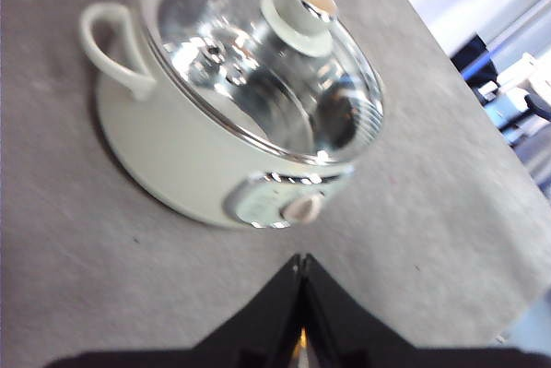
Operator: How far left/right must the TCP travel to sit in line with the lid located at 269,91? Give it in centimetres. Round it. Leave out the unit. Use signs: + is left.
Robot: 4
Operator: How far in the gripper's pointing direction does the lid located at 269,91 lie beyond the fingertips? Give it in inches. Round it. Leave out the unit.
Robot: 15
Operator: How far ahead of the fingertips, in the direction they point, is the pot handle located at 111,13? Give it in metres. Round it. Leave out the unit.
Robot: 0.22
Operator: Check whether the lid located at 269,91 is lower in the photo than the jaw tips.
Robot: no
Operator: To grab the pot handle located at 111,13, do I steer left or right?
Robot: left
